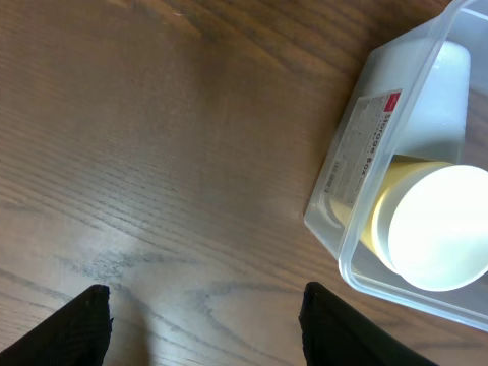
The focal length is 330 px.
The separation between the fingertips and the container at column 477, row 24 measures 24.0 centimetres.
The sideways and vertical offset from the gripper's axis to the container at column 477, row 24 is 17.1 centimetres to the right and 7.1 centimetres up.
